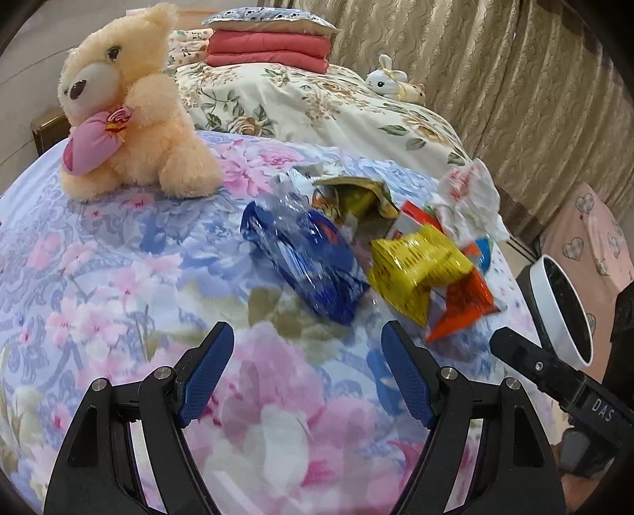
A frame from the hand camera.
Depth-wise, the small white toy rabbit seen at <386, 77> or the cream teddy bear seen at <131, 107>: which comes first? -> The cream teddy bear
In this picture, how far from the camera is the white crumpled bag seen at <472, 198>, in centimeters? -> 15.0 centimeters
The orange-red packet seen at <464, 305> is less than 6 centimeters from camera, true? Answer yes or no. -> No
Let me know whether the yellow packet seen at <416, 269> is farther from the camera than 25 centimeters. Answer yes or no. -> No
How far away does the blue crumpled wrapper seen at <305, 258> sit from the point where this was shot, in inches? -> 5.7 inches
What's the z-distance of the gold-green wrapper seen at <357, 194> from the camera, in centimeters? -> 16.6 centimeters
